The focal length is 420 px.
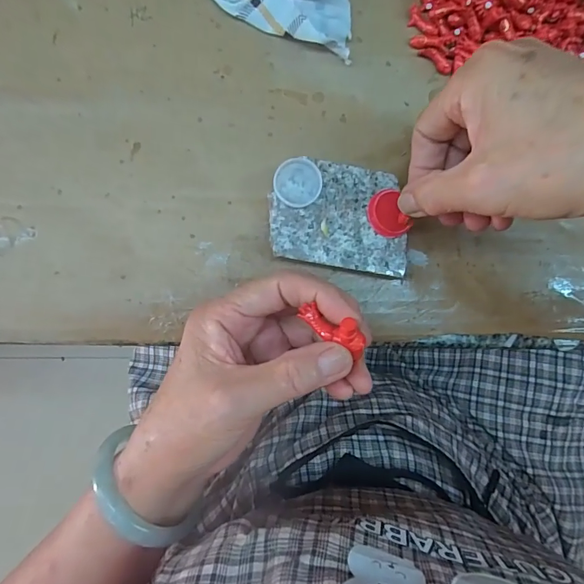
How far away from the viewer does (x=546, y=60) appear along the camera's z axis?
0.514 ft

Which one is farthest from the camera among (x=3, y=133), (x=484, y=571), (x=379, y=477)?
(x=379, y=477)

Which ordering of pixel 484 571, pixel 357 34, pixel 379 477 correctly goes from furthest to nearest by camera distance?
pixel 379 477
pixel 357 34
pixel 484 571

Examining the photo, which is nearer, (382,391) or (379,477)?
(379,477)

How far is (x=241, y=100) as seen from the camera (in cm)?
25.5

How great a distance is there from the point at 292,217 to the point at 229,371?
9.8cm

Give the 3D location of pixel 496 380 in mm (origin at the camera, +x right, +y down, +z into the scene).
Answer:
(194, 84, 395)

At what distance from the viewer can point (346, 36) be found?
257 mm

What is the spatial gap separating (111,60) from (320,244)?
164 millimetres

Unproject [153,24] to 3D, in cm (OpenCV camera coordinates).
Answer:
(-8.2, -16.0, 24.8)

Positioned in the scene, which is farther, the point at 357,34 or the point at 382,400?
the point at 382,400

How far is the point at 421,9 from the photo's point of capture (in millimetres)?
265

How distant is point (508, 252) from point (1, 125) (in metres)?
0.320

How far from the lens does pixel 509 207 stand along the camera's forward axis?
0.166 meters

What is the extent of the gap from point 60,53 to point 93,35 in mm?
22

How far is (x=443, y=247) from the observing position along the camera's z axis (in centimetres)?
27.2

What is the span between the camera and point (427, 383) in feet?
1.412

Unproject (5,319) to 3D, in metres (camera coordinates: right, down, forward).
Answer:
(-0.163, 0.016, 0.237)

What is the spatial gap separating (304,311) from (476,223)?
0.326ft

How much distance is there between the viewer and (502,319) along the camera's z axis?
279 mm

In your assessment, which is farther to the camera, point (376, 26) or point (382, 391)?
point (382, 391)

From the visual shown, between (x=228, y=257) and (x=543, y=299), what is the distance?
21.0cm

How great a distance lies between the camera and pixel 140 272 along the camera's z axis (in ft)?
0.803
